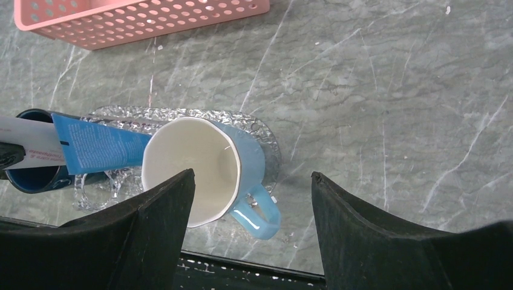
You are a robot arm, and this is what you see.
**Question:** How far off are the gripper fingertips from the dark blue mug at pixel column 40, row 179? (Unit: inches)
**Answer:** 11.5 in

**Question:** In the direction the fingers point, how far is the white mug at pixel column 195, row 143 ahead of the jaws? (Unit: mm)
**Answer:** 76 mm

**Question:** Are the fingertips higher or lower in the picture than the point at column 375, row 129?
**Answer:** lower

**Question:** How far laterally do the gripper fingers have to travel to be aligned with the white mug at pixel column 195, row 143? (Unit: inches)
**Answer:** left: 2.2 in

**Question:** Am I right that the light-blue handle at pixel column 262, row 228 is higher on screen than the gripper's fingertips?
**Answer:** no

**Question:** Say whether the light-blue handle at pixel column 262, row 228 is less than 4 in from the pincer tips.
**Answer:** yes

